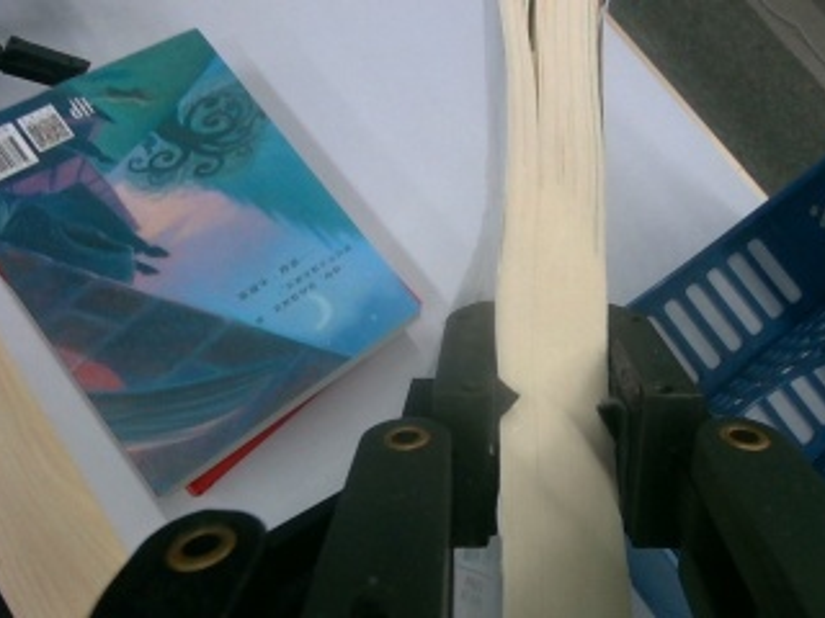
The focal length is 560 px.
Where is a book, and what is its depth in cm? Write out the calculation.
Pixel: (210, 289)
Opposite edges: (47, 334), (287, 143)
Apparent size = sqrt((287 - 47)^2 + (334 - 143)^2) = 307 px
Actual size: about 16.7 cm
Distance from the camera = focal length * actual size / apparent size = 560 * 16.7 / 307 = 30.5 cm
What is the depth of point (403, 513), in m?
0.059
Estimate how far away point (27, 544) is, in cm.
31.7
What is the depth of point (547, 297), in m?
0.102
